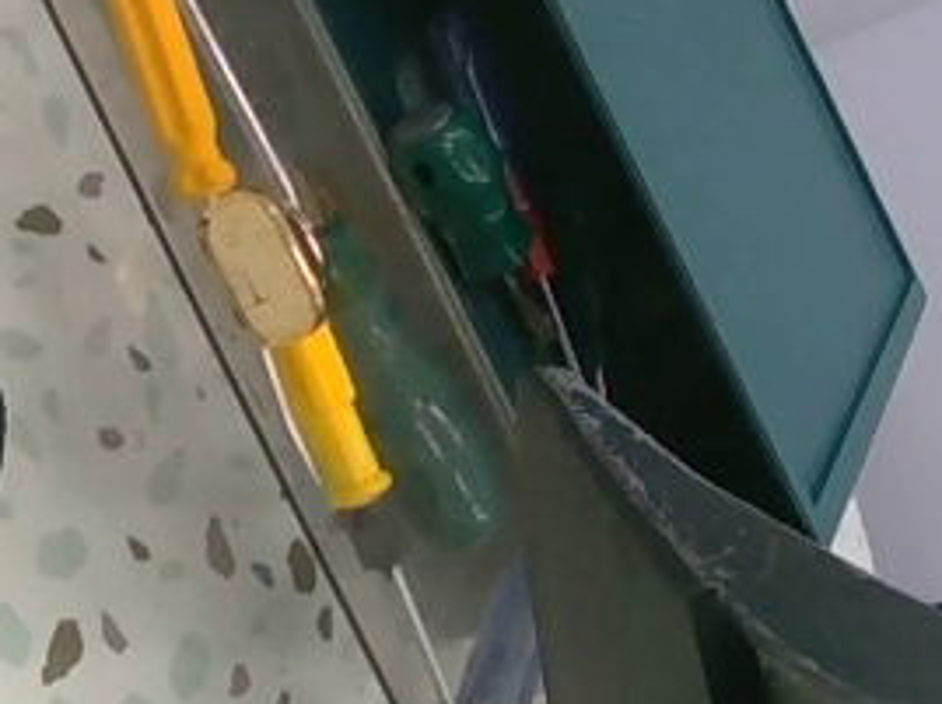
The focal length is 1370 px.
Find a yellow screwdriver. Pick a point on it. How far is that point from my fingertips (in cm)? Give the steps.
Where the fingertips would meet: at (255, 391), depth: about 14.8 cm
Yellow screwdriver: at (257, 239), depth: about 32.8 cm
Forward = object depth - fingertip depth = 32.8 - 14.8 = 18.0 cm
Right of the fingertips: about -0.9 cm
Down from the fingertips: about -0.7 cm
Total distance = sqrt(forward^2 + right^2 + down^2) = sqrt(18.0^2 + (-0.9)^2 + (-0.7)^2) = 18.0 cm
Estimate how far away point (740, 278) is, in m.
0.453
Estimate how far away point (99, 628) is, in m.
0.403
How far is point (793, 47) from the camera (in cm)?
59.8
